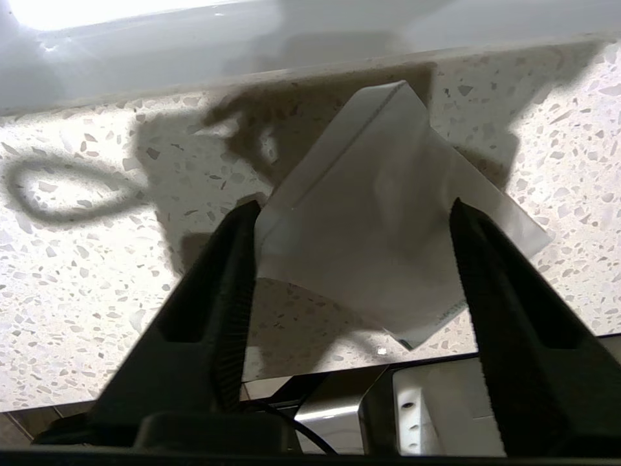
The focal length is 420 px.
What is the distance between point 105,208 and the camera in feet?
0.456

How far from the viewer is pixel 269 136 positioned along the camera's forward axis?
12.5 cm

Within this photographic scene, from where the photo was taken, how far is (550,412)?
0.076 meters

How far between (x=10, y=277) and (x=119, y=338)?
1.80 inches

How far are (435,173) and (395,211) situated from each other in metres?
0.018

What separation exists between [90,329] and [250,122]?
0.113m

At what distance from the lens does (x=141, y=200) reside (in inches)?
5.39

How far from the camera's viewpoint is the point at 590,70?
0.117 metres

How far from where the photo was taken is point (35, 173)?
132mm

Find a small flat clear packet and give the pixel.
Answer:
[375, 213]

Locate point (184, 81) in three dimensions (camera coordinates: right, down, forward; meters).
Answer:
(-0.037, -0.044, 0.123)

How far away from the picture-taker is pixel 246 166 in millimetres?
130

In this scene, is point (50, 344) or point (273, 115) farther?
point (50, 344)

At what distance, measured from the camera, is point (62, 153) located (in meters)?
0.128

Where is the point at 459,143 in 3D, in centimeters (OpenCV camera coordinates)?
(4.6, -2.8, 12.9)

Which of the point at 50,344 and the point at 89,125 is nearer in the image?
the point at 89,125

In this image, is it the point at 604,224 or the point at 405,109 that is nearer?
the point at 405,109

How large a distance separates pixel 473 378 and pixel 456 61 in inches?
10.58
